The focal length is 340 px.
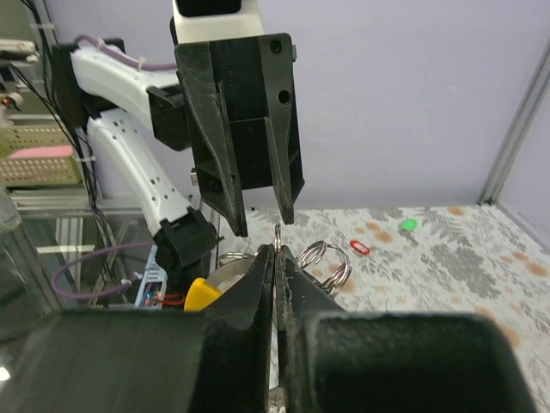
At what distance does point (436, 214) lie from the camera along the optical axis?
0.81 meters

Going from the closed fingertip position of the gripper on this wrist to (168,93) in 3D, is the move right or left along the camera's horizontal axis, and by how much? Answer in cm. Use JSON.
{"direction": "left", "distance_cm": 11.5}

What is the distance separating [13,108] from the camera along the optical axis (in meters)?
1.11

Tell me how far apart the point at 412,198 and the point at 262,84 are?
79.1 centimetres

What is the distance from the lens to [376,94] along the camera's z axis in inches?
29.12

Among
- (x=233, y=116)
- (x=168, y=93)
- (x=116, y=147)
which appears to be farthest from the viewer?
(x=116, y=147)

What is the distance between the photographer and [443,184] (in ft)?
2.94

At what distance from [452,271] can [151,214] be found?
563 mm

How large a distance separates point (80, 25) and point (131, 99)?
14.20 inches

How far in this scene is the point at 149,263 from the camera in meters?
0.64

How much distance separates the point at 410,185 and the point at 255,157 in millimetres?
743

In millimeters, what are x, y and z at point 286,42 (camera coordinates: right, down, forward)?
(5, -104, 208)

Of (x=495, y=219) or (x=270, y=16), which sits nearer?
(x=270, y=16)

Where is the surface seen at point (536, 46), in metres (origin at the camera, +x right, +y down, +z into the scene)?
(0.553, -0.349, 0.712)

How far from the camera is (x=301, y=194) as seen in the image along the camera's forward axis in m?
0.87

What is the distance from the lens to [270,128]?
19.9 centimetres

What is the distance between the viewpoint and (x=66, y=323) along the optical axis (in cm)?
3.4

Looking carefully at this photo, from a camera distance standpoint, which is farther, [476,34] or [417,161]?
[417,161]

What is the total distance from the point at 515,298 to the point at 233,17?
0.66 m

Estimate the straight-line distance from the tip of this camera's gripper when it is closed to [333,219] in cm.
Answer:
64.4

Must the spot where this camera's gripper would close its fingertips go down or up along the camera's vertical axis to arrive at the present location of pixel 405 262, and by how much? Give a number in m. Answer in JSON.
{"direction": "down", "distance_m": 0.086}

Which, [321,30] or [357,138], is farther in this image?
[357,138]

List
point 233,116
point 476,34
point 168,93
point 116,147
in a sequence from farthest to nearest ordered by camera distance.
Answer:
point 476,34
point 116,147
point 168,93
point 233,116

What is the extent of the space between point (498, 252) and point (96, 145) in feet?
2.96

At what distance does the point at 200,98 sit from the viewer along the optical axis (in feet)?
0.66

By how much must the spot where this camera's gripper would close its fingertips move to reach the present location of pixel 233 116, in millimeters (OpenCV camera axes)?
(-29, -82, 77)

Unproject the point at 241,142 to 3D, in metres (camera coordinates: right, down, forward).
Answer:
(-0.026, -0.047, 0.234)
